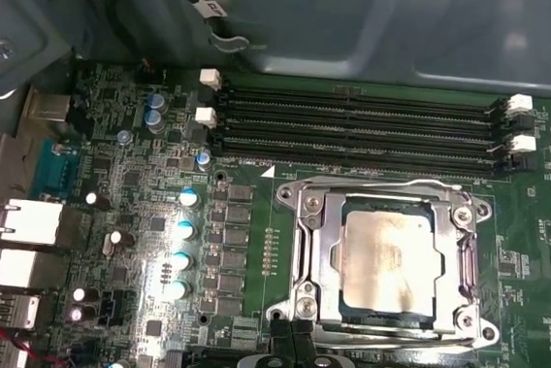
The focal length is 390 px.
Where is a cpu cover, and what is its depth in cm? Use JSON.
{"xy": [309, 247], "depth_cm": 17.3}
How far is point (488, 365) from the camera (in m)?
0.17
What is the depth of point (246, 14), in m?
0.17
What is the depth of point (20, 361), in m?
0.15
